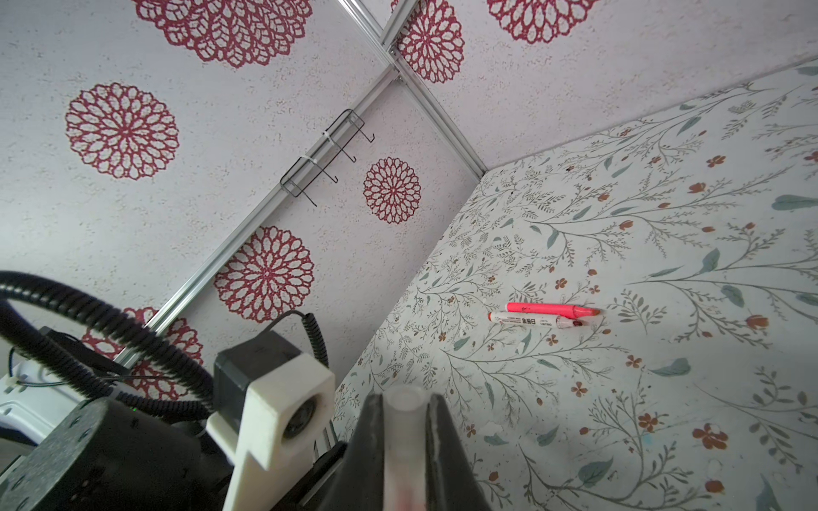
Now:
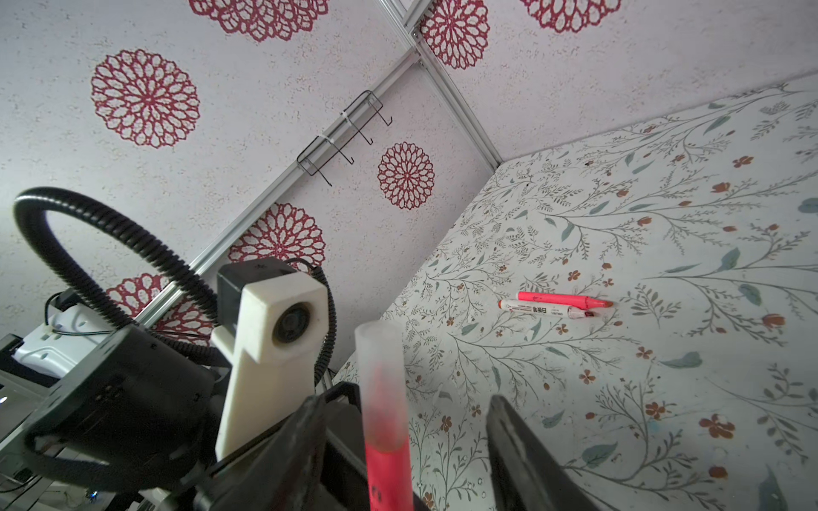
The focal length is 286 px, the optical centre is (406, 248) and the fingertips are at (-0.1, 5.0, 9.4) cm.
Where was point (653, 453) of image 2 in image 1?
[649, 469]
